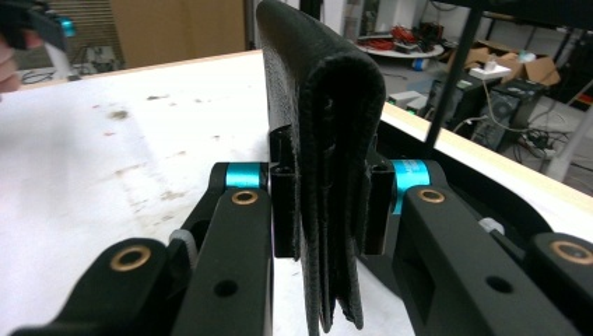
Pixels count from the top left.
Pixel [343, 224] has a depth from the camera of 8.8 cm.
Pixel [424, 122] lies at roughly 46.5 cm from the camera.
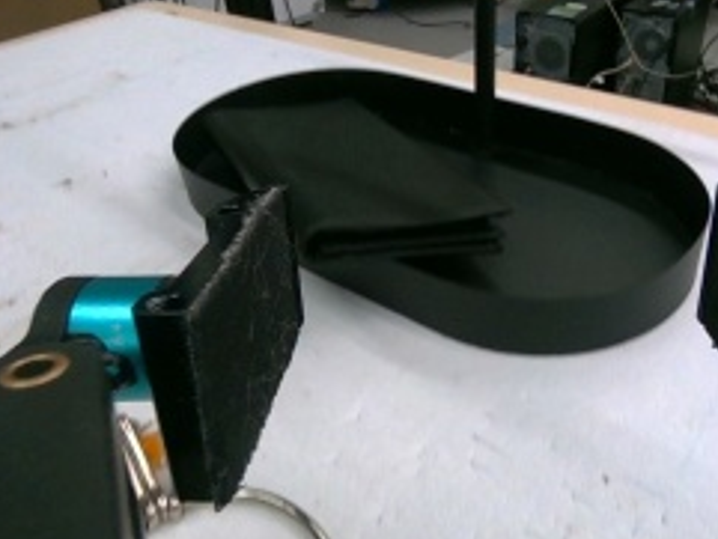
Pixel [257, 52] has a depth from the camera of 57.0 cm.
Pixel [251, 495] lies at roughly 21.5 cm from the camera.
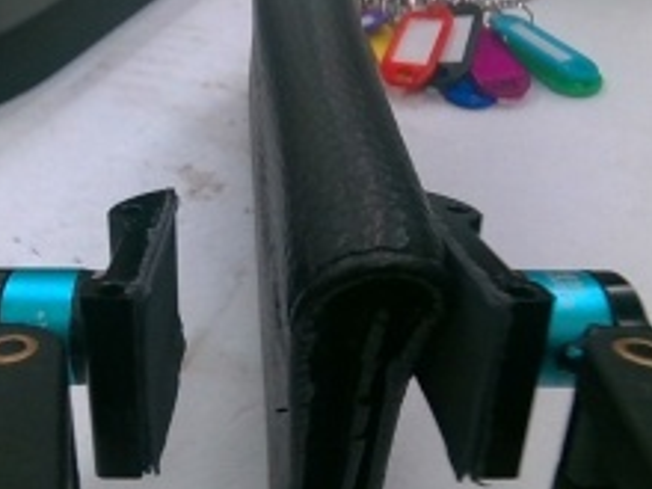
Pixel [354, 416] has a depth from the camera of 9.3 cm.
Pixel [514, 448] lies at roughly 8.3 cm from the camera.
